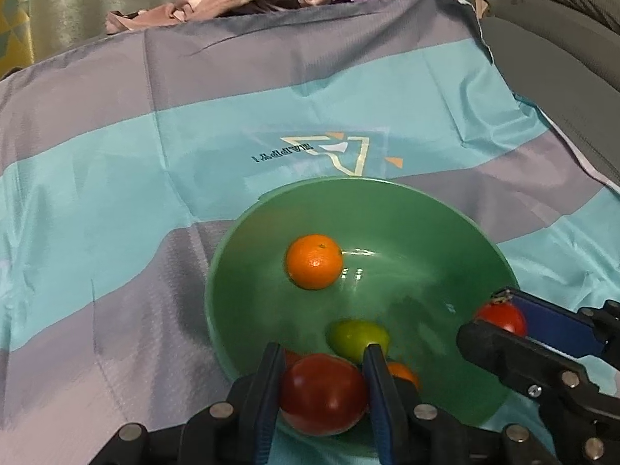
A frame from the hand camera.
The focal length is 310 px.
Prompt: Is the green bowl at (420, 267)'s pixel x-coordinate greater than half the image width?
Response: Yes

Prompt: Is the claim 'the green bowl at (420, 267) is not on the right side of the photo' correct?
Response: No

